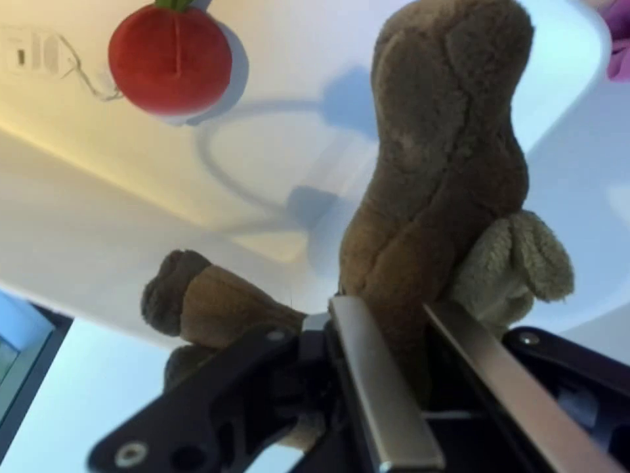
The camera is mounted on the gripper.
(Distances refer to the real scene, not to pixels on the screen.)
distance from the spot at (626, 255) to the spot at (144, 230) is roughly 18.8 in
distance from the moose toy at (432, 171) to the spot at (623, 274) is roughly 19.7 in
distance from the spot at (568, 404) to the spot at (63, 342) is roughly 70.7 in
